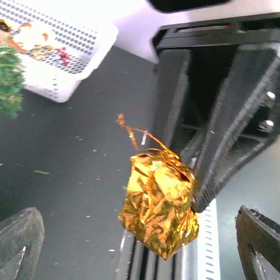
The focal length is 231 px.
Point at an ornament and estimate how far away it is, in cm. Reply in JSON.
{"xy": [159, 204], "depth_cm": 9.8}
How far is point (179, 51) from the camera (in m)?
0.128
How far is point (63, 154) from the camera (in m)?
0.416
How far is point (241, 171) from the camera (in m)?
0.563
